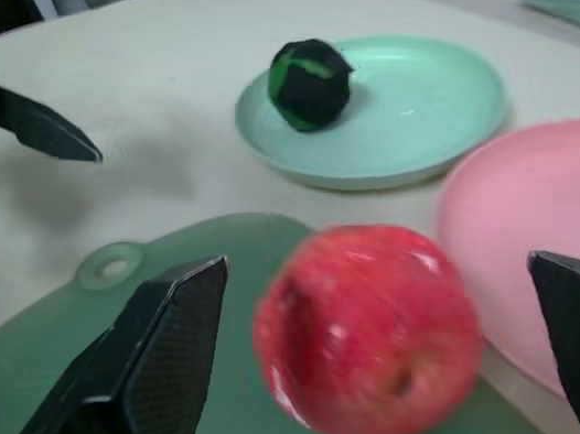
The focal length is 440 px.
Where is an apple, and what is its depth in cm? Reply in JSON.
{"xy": [366, 335], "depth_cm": 10.4}
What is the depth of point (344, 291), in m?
0.110
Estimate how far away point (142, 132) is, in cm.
35.5
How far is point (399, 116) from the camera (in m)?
0.325
